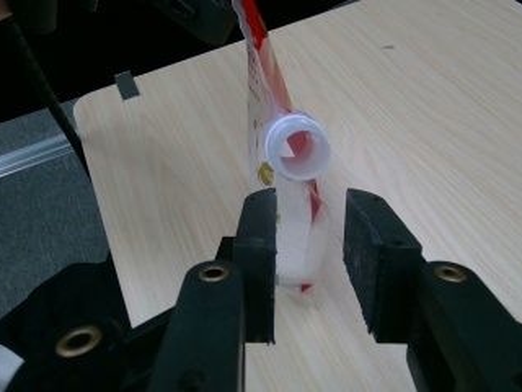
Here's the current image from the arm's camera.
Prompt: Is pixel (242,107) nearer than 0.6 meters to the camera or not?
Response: yes

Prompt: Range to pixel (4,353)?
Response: 0.327 meters

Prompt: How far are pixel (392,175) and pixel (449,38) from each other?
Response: 0.238 meters

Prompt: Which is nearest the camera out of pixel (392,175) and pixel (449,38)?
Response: pixel (392,175)

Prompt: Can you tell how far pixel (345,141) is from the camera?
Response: 0.358 meters

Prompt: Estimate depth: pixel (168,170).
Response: 0.358 meters

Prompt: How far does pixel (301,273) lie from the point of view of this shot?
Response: 0.213 meters

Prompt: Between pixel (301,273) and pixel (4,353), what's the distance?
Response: 0.294 meters

